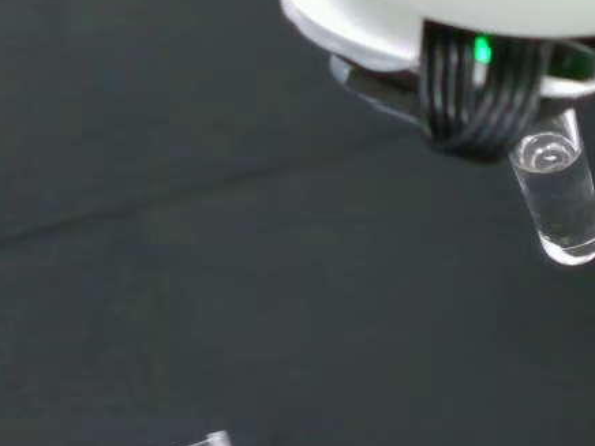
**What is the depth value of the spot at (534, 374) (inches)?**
17.4in

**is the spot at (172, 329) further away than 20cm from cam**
Yes

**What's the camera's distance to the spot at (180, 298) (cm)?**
48.4cm

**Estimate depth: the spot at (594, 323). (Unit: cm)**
46.4cm

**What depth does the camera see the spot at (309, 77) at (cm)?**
63.0cm

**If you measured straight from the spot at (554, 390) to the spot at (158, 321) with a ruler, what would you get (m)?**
0.219m

